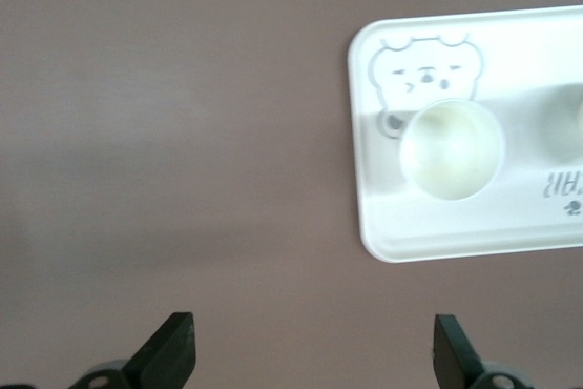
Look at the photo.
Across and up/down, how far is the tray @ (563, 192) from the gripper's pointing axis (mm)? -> Right 227 mm, up 32 mm
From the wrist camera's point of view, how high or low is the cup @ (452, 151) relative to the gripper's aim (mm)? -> Up 71 mm
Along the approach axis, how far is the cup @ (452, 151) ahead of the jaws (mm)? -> Approximately 225 mm
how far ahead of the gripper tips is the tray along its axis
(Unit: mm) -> Approximately 231 mm
